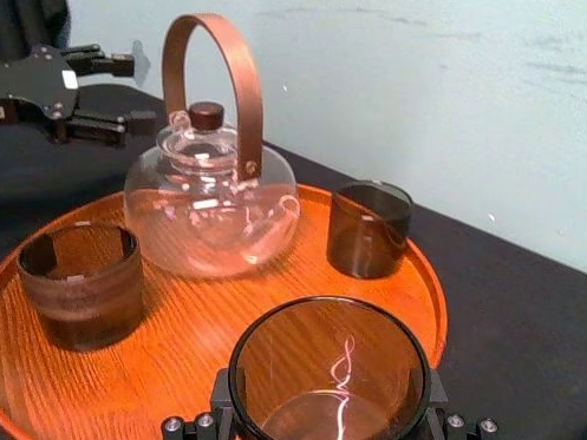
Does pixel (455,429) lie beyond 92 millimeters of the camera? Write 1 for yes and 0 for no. 1
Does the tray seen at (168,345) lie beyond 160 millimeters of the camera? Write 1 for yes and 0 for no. 1
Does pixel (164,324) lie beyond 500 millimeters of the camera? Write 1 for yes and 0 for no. 0
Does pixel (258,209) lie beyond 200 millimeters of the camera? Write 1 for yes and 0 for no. 1
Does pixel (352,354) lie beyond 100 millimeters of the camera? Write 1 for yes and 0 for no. 1
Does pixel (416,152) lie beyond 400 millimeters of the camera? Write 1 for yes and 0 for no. 1
